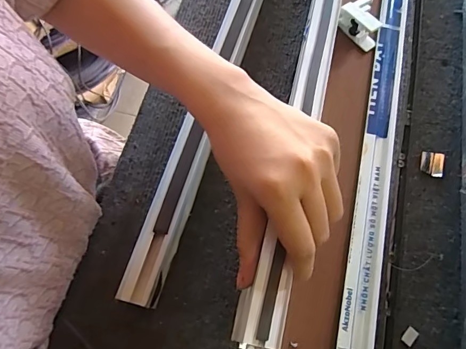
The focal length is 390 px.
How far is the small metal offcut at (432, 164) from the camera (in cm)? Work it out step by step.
Edges: (433, 152), (433, 178)
Real size ≈ 2.3 cm
Apparent size = 178 − 152 = 26 px
Depth = focal length × real size ÷ apparent size = 390 × 2.3 ÷ 26 = 34.5 cm
